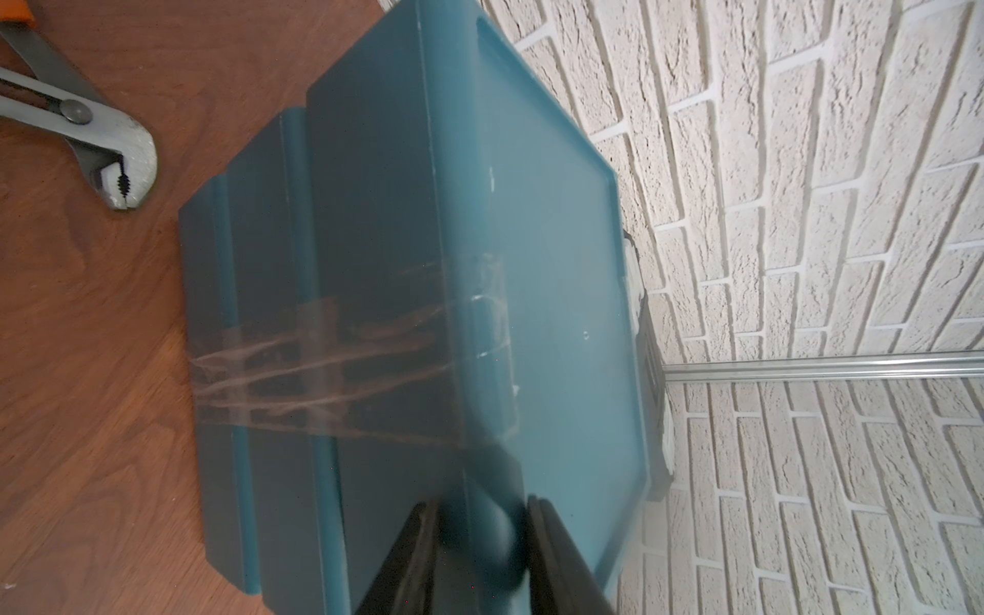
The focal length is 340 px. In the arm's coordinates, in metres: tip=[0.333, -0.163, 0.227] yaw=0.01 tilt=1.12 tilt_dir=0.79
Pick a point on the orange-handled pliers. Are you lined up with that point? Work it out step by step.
Orange-handled pliers: pixel (110, 144)
Going straight down, the gripper lands at: (196, 442)
Error right in the picture ≈ -0.065 m
Error up in the picture ≈ 0.154 m
Picture right, in the arm's axes = (cos(yaw), sin(yaw)) = (cos(0.01), sin(0.01)) = (1.000, 0.010)
Picture up, in the arm's axes = (-sin(yaw), cos(yaw)) = (-0.010, 1.000)
Move = error right * picture right + error up * picture up = -0.065 * (1.000, 0.010) + 0.154 * (-0.010, 1.000) = (-0.067, 0.153) m
Goal = tip + move = (0.333, -0.163) + (-0.067, 0.153) = (0.266, -0.010) m
Length of the move = sqrt((-0.067)^2 + 0.153^2) = 0.167 m
Lined up (within 0.02 m)? 0.167 >= 0.02, so no
